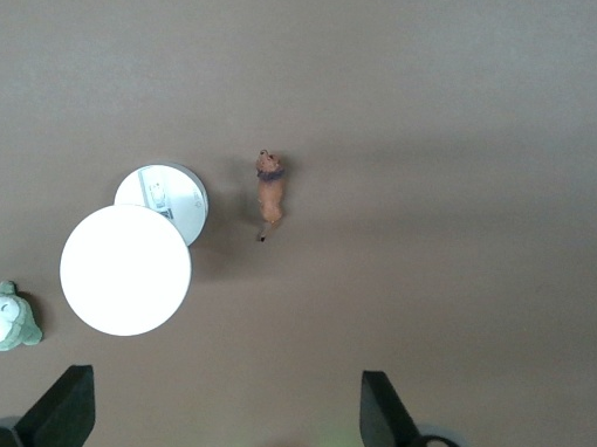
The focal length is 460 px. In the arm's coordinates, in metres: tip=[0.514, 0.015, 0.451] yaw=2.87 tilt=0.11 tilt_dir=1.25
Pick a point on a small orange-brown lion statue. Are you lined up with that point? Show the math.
Small orange-brown lion statue: at (269, 166)
Spot straight below the gripper: (250, 204)
Gap right in the image ≈ 0.025 m
Gap up in the image ≈ 0.056 m
Image right, in the arm's axes = (cos(yaw), sin(yaw)) = (cos(2.87), sin(2.87)) = (-0.963, 0.268)
Image up, in the arm's axes = (-sin(yaw), cos(yaw)) = (-0.268, -0.963)
Move = gap right × image right + gap up × image up = 0.025 × (-0.963, 0.268) + 0.056 × (-0.268, -0.963) = (-0.039, -0.047) m
Goal = tip + move = (0.514, 0.015) + (-0.039, -0.047) = (0.475, -0.032) m
Length of the move = √((-0.039)² + (-0.047)²) = 0.061 m
Lined up (within 0.02 m)? 0.061 ≥ 0.02, so no
